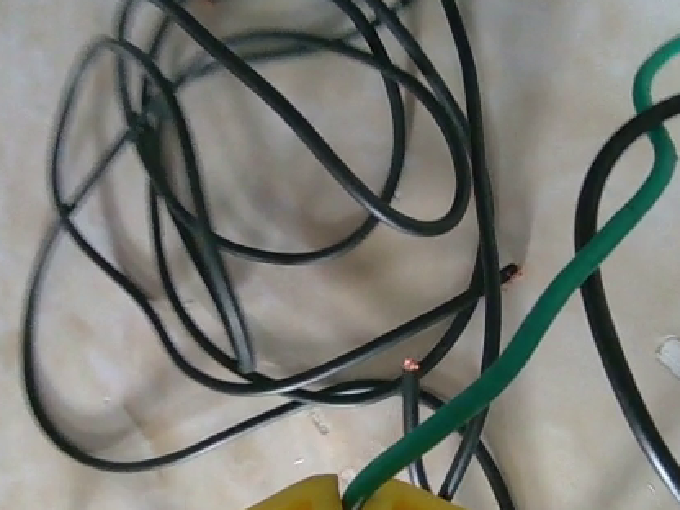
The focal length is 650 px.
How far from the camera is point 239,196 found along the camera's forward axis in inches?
7.04

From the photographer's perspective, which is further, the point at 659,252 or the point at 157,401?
the point at 157,401

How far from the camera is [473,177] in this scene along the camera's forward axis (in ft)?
0.496

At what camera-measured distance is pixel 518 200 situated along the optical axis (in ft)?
0.493

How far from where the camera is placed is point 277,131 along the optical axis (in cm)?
17.5

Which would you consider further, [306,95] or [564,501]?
[306,95]

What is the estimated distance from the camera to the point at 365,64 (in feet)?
0.547

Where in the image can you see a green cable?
(587, 250)

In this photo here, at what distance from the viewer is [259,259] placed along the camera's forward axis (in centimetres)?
17.0

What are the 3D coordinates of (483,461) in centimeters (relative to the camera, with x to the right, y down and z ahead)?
(3.3, 4.8, 14.7)

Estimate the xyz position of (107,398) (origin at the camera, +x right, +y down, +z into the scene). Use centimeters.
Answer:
(-7.0, 4.3, 19.2)

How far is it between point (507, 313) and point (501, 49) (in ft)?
0.205

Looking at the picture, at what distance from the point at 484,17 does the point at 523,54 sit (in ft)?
0.045

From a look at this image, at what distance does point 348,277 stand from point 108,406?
0.086 m

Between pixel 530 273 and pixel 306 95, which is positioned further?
pixel 306 95

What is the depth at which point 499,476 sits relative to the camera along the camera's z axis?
14.6 cm

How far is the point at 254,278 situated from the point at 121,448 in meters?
0.067

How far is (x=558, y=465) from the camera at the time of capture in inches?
5.64
